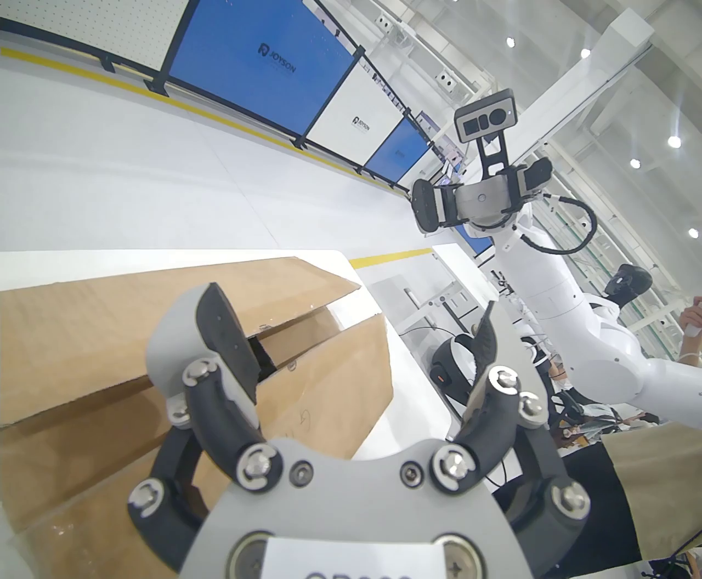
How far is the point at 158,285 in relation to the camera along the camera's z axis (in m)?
0.215

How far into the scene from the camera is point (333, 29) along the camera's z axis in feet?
6.860

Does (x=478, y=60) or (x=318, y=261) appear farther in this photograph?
(x=478, y=60)

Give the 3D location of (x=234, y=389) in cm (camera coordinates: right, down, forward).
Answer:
(-4.0, 3.3, 8.5)

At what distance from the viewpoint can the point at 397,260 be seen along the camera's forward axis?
3.094 metres

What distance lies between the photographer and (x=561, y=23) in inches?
152.33

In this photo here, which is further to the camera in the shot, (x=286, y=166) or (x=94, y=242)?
(x=286, y=166)

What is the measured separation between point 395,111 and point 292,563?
13.754 feet

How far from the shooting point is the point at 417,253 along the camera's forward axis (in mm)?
3884

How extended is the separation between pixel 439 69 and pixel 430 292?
4.714m

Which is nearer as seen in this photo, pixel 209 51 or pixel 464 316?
pixel 209 51

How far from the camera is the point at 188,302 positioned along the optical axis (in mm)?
92

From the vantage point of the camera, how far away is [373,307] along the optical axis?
0.771 metres

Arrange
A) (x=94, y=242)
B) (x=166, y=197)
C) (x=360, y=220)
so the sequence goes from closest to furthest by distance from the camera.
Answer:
1. (x=94, y=242)
2. (x=166, y=197)
3. (x=360, y=220)

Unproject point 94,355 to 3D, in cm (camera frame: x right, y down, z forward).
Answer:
(-16.3, 4.0, 15.3)

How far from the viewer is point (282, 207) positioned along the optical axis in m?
1.985

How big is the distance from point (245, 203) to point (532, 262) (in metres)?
1.721

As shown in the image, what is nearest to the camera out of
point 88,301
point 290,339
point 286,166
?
point 88,301

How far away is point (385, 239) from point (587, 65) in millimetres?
4963

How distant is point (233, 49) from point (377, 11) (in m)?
3.905

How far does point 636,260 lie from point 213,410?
7410 mm

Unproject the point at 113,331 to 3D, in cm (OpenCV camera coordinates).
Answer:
(-16.5, 2.8, 16.9)

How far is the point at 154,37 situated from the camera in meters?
1.474
